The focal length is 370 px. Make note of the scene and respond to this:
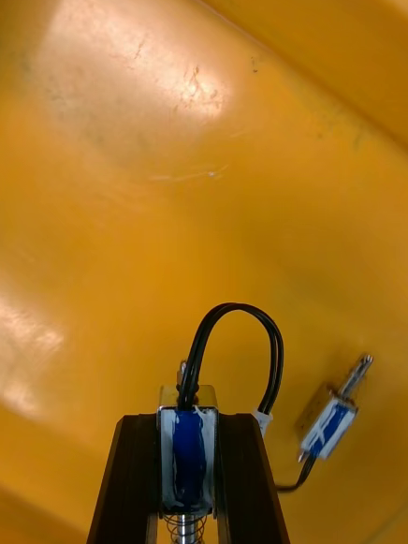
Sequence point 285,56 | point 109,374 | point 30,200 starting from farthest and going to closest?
point 109,374
point 30,200
point 285,56

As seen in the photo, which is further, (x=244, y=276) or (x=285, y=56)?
(x=244, y=276)

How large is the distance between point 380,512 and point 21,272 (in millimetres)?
227

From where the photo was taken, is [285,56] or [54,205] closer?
[285,56]

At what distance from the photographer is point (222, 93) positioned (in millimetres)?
150

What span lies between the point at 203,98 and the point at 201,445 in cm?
13.0

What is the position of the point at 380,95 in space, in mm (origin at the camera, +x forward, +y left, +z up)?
(129, -63, 63)

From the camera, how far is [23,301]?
0.587 feet

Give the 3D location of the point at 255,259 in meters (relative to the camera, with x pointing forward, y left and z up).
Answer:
(0.170, -0.023, 0.006)

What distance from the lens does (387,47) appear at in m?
0.10

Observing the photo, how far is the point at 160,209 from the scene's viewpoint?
0.541ft

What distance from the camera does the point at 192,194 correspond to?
0.16 meters

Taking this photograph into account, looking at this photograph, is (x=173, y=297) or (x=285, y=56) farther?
(x=173, y=297)

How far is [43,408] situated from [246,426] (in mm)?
144

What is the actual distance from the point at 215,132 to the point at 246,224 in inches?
1.66

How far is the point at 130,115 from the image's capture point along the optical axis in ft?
0.50

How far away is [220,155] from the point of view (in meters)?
0.16

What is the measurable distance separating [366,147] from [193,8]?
0.09 meters

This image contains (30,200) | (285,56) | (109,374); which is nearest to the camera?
(285,56)

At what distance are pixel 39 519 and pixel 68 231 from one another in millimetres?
172

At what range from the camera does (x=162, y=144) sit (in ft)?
0.52

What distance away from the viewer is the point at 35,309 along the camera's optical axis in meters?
0.18

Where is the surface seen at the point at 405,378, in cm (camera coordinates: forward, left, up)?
(18.5, -9.9, -5.2)
